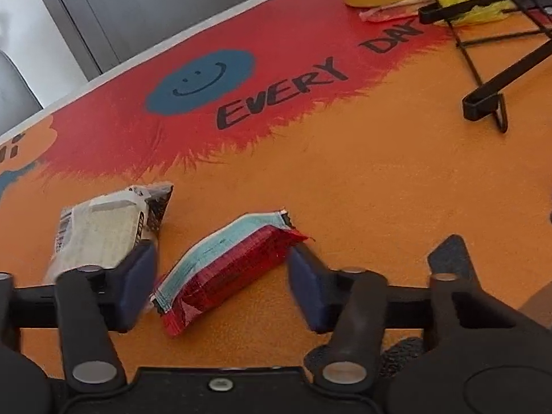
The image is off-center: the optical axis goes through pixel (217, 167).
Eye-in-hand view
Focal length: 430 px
Camera-frame coordinates of the white snack pack (x right, y down, z forward), in inches? Answer: -2.1, 1.5, 7.4
Where in 3D space is the red snack bar, relative to the camera? Use the camera axes x right, y down, z forward and give the answer in inches. Answer: 0.1, 1.9, 6.4
